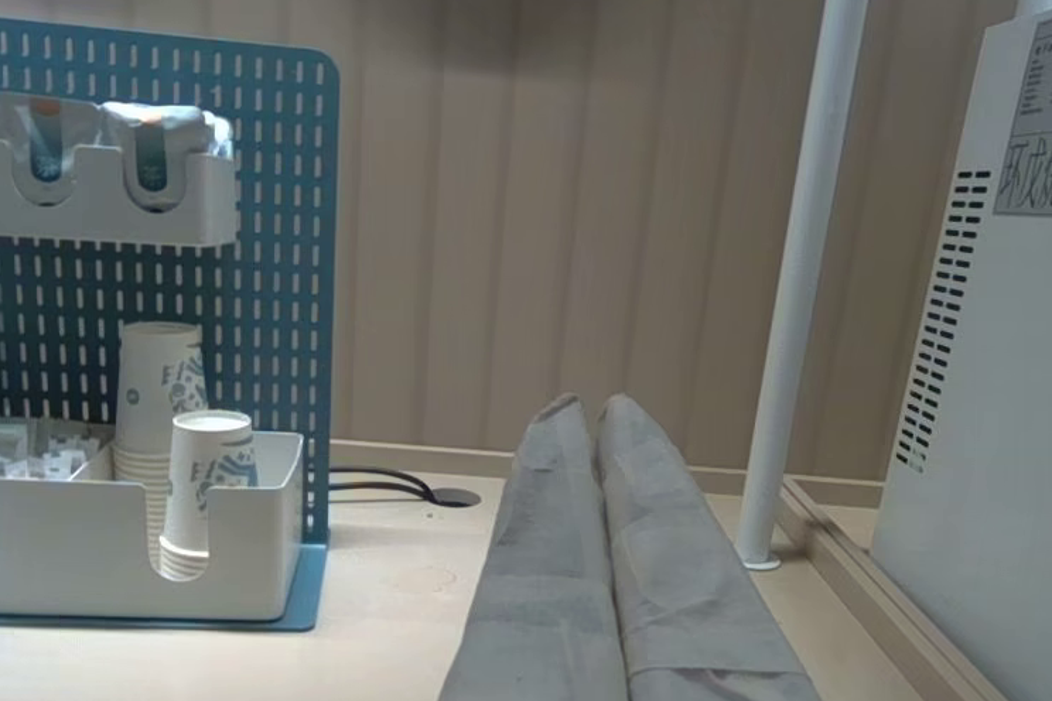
[request] how long is the thing, the cup at pixel (163,345)
[reply] about 3.8 inches
[request] Would you mind estimating how wide the cup at pixel (163,345) is?
[reply] about 2.3 inches
[request] Tell me the distance from the viewpoint to the cup at pixel (163,345).
[reply] about 25.9 inches
